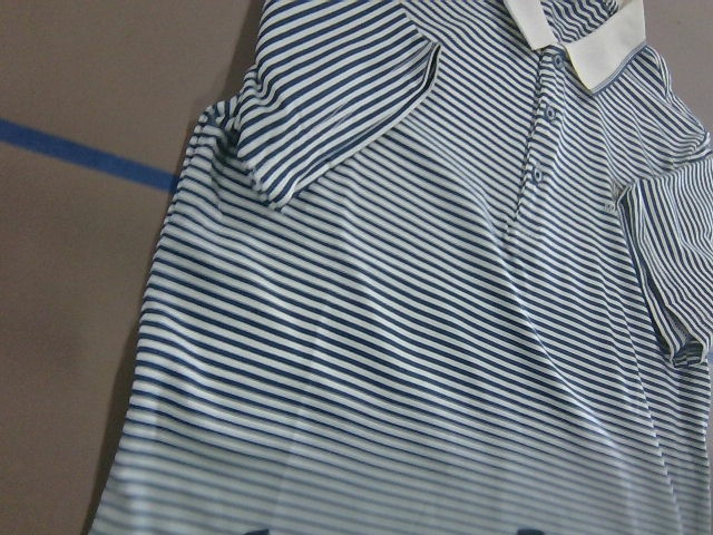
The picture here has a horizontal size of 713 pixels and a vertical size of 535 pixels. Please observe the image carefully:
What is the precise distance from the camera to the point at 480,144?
353mm

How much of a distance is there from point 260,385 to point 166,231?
0.287ft

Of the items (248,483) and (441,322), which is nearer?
(248,483)

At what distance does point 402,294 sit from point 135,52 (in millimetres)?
188

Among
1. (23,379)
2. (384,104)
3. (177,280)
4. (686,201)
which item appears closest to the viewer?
(23,379)

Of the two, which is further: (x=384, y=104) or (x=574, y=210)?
(x=574, y=210)

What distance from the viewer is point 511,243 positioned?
0.352 m

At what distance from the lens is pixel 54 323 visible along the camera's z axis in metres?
0.219

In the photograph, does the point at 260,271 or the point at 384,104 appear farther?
the point at 384,104

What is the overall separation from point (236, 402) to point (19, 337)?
0.097 metres

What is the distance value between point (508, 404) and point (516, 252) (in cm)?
10.1

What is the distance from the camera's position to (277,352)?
264 mm

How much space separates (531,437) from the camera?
13.45 inches

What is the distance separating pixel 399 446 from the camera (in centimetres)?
29.6

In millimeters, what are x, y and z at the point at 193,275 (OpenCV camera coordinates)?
(-78, 3, 247)

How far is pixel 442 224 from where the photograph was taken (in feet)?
1.071

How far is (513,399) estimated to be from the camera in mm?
338

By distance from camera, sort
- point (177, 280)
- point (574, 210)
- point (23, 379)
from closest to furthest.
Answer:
point (23, 379) → point (177, 280) → point (574, 210)

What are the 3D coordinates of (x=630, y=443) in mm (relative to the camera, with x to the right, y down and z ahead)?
(204, 129, 386)

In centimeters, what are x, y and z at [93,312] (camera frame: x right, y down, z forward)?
(-11.6, 1.8, 22.7)

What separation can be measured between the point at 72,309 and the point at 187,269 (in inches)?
2.01

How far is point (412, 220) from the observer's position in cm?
31.6

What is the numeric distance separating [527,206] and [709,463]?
28.9 cm
